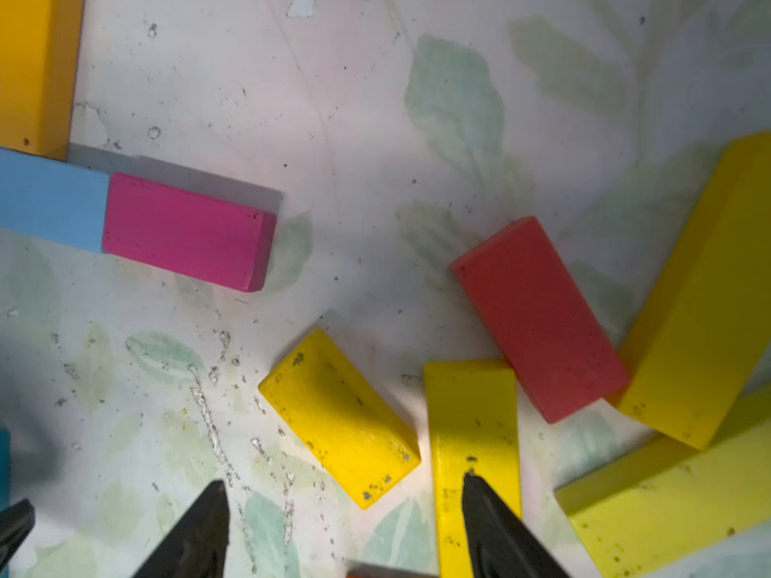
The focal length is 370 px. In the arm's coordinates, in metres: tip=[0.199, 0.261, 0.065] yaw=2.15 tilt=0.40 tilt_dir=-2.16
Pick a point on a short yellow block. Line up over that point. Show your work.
Short yellow block: at (338, 417)
Going straight down, the gripper lands at: (352, 415)
Error right in the image ≈ -0.006 m
Error up in the image ≈ -0.001 m
Image right, in the arm's axes = (cos(yaw), sin(yaw)) = (cos(2.15), sin(2.15)) = (-0.547, 0.837)
Image up, in the arm's axes = (-sin(yaw), cos(yaw)) = (-0.837, -0.547)
Move = error right × image right + error up × image up = -0.006 × (-0.547, 0.837) + (-0.001) × (-0.837, -0.547) = (0.004, -0.004) m
New position = tip + move = (0.199, 0.261) + (0.004, -0.004) = (0.203, 0.257) m
Length of the move = √(0.004² + (-0.004)²) = 0.006 m
Already lined up (within 0.02 m)? 0.006 < 0.02, so yes
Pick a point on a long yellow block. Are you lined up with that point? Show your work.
Long yellow block: at (472, 420)
Going straight down, the gripper lands at: (352, 415)
Error right in the image ≈ 0.042 m
Error up in the image ≈ 0.001 m
Image right, in the arm's axes = (cos(yaw), sin(yaw)) = (cos(2.15), sin(2.15)) = (-0.547, 0.837)
Image up, in the arm's axes = (-sin(yaw), cos(yaw)) = (-0.837, -0.547)
Move = error right × image right + error up × image up = 0.042 × (-0.547, 0.837) + 0.001 × (-0.837, -0.547) = (-0.024, 0.035) m
New position = tip + move = (0.199, 0.261) + (-0.024, 0.035) = (0.175, 0.296) m
Length of the move = √((-0.024)² + 0.035²) = 0.042 m
Lined up (within 0.02 m)? 0.042 ≥ 0.02, so no
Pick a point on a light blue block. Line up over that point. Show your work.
Light blue block: at (39, 198)
Going straight down, the gripper lands at: (352, 415)
Error right in the image ≈ -0.123 m
Error up in the image ≈ 0.073 m
Image right, in the arm's axes = (cos(yaw), sin(yaw)) = (cos(2.15), sin(2.15)) = (-0.547, 0.837)
Image up, in the arm's axes = (-sin(yaw), cos(yaw)) = (-0.837, -0.547)
Move = error right × image right + error up × image up = -0.123 × (-0.547, 0.837) + 0.073 × (-0.837, -0.547) = (0.006, -0.143) m
New position = tip + move = (0.199, 0.261) + (0.006, -0.143) = (0.205, 0.118) m
Length of the move = √(0.006² + (-0.143)²) = 0.143 m
Already lined up (within 0.02 m)? 0.143 ≥ 0.02, so no
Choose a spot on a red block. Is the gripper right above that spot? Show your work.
Red block: at (539, 318)
Going straight down, the gripper lands at: (352, 415)
Error right in the image ≈ 0.061 m
Error up in the image ≈ 0.037 m
Image right, in the arm's axes = (cos(yaw), sin(yaw)) = (cos(2.15), sin(2.15)) = (-0.547, 0.837)
Image up, in the arm's axes = (-sin(yaw), cos(yaw)) = (-0.837, -0.547)
Move = error right × image right + error up × image up = 0.061 × (-0.547, 0.837) + 0.037 × (-0.837, -0.547) = (-0.064, 0.031) m
New position = tip + move = (0.199, 0.261) + (-0.064, 0.031) = (0.135, 0.292) m
Length of the move = √((-0.064)² + 0.031²) = 0.071 m
Lined up (within 0.02 m)? 0.071 ≥ 0.02, so no
